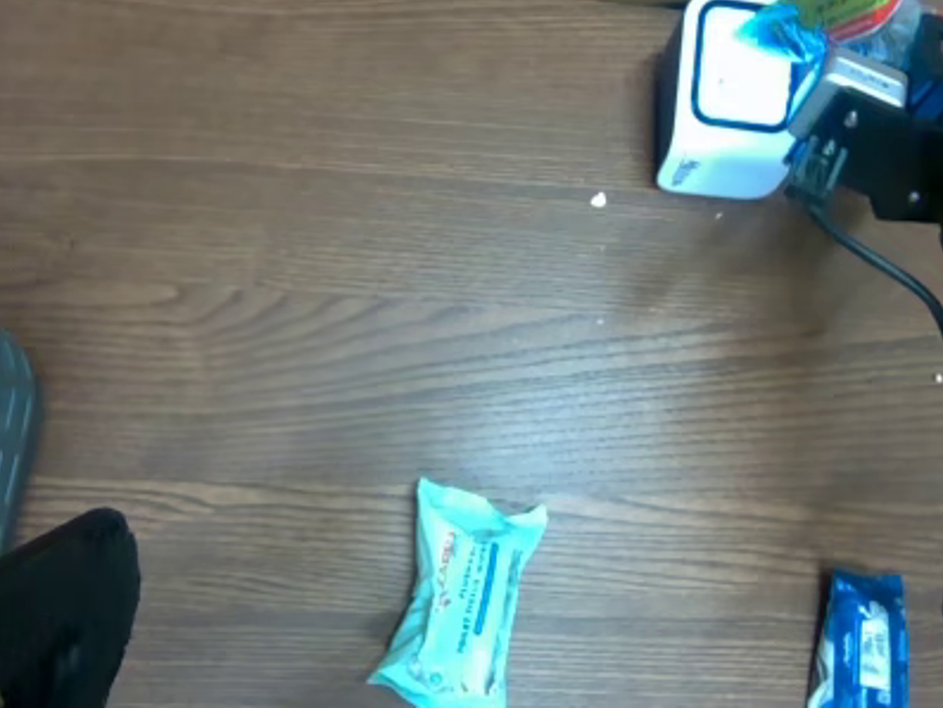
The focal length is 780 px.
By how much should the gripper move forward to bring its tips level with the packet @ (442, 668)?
8.3 in.
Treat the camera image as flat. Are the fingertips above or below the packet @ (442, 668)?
Above.
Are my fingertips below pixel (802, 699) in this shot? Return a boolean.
False.
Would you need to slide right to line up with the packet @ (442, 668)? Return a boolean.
False
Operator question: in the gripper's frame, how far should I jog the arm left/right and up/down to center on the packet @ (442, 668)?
Left: 1.9 in, then down: 11.8 in.
